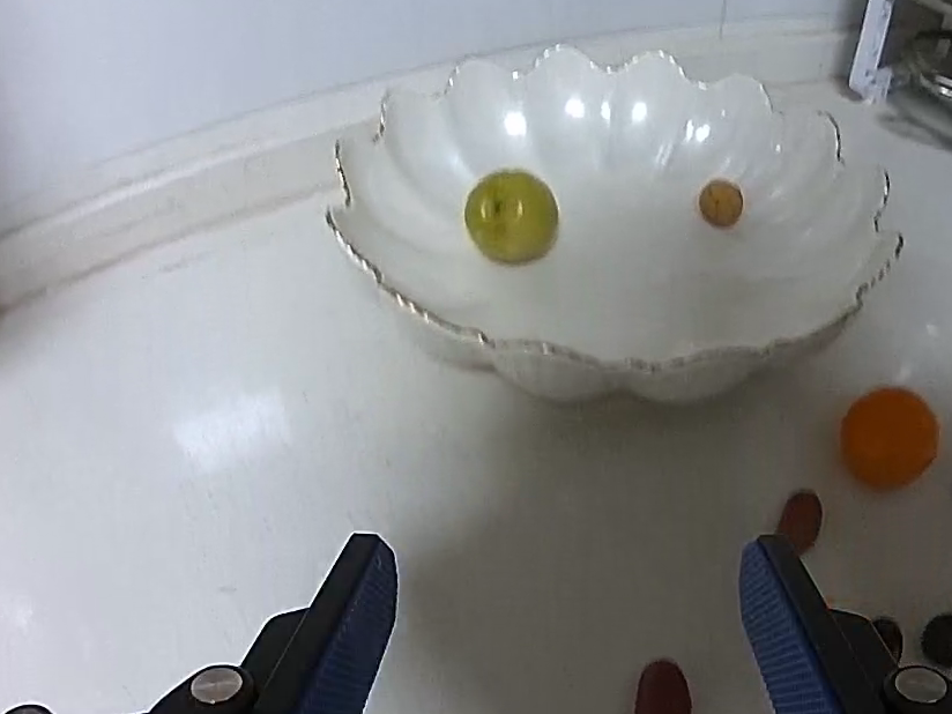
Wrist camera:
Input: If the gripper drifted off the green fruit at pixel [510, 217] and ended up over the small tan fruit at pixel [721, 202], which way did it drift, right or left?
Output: right
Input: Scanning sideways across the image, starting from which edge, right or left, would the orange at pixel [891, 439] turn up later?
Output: left
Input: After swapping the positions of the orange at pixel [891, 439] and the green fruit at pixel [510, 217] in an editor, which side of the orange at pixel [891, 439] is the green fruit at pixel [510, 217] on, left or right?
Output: right
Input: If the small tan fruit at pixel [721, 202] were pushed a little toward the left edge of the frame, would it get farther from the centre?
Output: no
